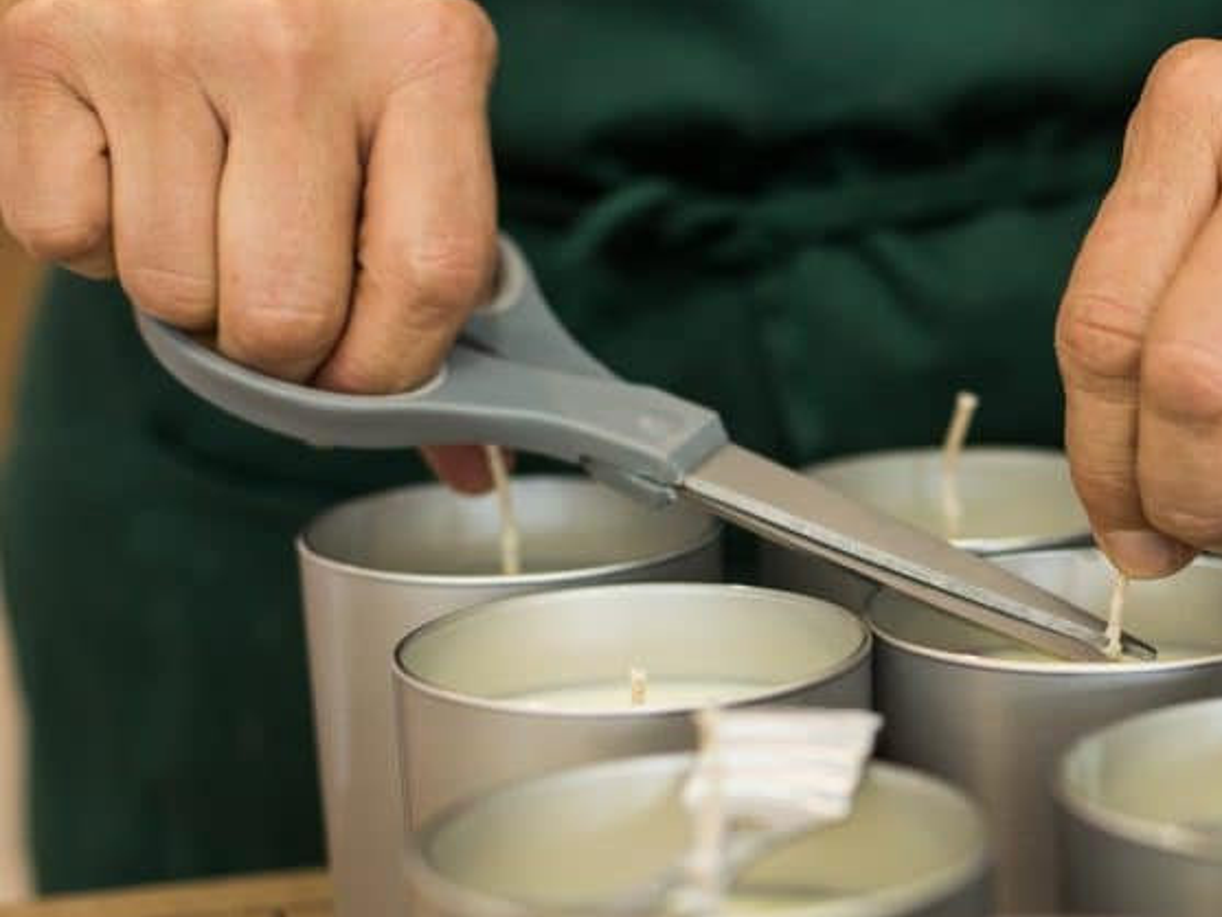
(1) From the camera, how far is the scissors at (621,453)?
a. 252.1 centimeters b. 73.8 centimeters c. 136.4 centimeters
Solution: b. 73.8 centimeters
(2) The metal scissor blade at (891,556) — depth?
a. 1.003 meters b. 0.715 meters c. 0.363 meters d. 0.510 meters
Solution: b. 0.715 meters
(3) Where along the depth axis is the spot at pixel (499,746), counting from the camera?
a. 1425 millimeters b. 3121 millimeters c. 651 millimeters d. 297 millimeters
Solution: c. 651 millimeters
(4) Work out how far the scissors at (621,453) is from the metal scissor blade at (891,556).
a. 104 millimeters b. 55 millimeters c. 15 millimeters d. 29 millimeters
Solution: b. 55 millimeters
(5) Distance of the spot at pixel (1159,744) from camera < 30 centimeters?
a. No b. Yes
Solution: a. No
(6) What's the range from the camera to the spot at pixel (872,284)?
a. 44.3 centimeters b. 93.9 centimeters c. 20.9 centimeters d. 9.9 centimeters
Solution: b. 93.9 centimeters
